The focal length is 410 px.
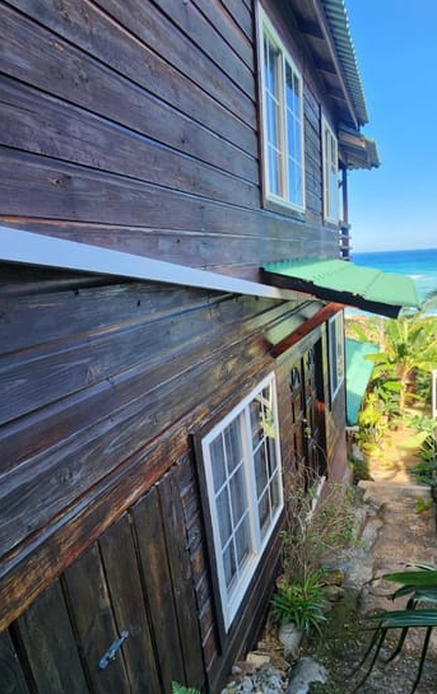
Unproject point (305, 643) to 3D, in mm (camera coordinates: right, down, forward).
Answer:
(760, 2598, 3478)

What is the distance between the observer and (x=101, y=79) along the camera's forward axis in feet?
6.22

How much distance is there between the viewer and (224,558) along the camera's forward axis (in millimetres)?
3178

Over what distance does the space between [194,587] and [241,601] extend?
0.94m

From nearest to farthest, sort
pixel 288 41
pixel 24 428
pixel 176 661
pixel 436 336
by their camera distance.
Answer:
pixel 24 428, pixel 176 661, pixel 288 41, pixel 436 336

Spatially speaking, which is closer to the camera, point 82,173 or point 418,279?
point 82,173

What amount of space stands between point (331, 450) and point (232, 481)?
182 inches

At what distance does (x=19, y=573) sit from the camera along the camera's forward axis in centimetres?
141

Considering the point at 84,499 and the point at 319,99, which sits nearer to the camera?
the point at 84,499

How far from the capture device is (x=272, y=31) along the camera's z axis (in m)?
4.19

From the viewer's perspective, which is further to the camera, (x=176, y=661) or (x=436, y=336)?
(x=436, y=336)

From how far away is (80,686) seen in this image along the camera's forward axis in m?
1.67

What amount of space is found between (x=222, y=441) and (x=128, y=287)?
1.60m

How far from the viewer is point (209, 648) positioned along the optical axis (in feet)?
9.09

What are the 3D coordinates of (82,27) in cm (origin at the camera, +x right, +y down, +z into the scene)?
(-56, -132, 178)

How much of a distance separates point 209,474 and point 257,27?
3.86 meters

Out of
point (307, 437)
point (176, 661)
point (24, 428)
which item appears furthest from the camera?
point (307, 437)

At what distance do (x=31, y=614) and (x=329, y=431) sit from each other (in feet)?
20.6

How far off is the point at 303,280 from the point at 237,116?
144cm

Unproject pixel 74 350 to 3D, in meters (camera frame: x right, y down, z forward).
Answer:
(-0.59, 0.02, 1.71)

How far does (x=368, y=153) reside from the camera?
390 inches

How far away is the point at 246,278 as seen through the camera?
11.7ft

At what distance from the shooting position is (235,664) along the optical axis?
3.16 m
